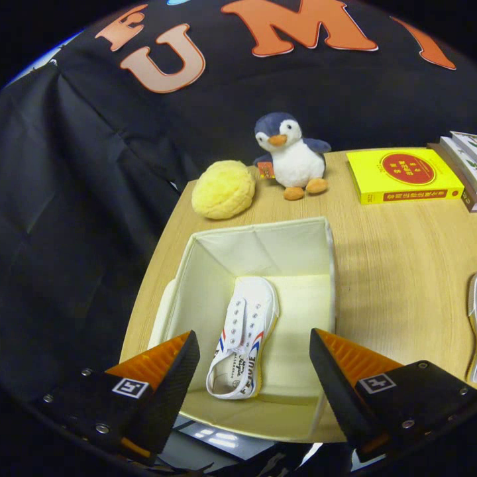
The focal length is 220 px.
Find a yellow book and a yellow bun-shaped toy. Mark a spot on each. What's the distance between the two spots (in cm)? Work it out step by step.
Yellow book: pixel (399, 173), depth ≈ 38.1 cm
Yellow bun-shaped toy: pixel (222, 194), depth ≈ 46.5 cm
Gap in the image plane ≈ 40.0 cm
Depth gap = 46.5 - 38.1 = 8.4 cm
Distance = √(gap in the image plane² + depth gap²) = √(40.0² + 8.4²) = 40.9 cm
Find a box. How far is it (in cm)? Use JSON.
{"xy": [281, 250], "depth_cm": 30.5}
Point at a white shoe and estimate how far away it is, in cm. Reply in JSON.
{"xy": [234, 383], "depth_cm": 25.3}
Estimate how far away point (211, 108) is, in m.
0.578
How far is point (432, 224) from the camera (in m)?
0.323
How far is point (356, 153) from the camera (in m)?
0.469
